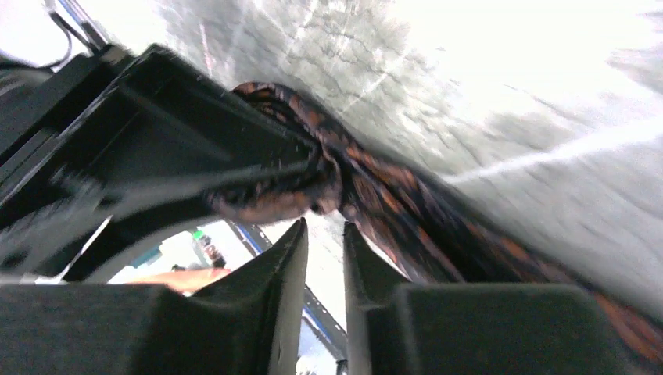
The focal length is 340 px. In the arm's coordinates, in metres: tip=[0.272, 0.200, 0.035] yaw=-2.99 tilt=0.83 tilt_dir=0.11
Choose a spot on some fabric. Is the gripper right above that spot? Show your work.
Fabric: at (440, 242)
Spot straight below the gripper: (357, 203)
Error right in the image ≈ 0.042 m
Error up in the image ≈ 0.012 m (as if seen from straight overhead; perspective puts the point's pixel below the landing spot)
Image right, in the arm's axes = (cos(yaw), sin(yaw)) = (cos(-2.99), sin(-2.99)) = (-0.989, -0.151)
Image up, in the arm's axes = (-sin(yaw), cos(yaw)) = (0.151, -0.989)
Move = error right × image right + error up × image up = 0.042 × (-0.989, -0.151) + 0.012 × (0.151, -0.989) = (-0.040, -0.018) m
Goal = tip + move = (0.272, 0.200) + (-0.040, -0.018) = (0.232, 0.182) m
Length of the move = √((-0.040)² + (-0.018)²) = 0.044 m
Lined up (within 0.02 m)? 0.044 ≥ 0.02, so no
